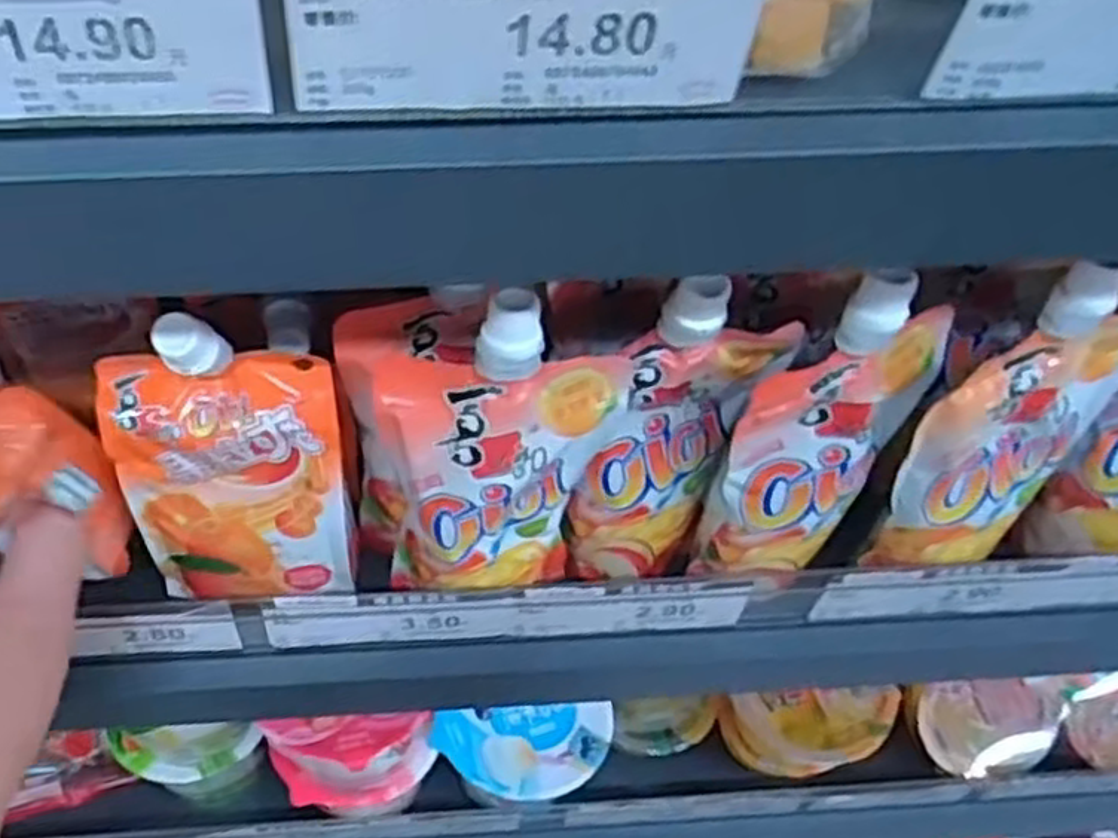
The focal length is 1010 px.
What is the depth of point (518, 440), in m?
0.35
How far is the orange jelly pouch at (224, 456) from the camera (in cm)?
37.7
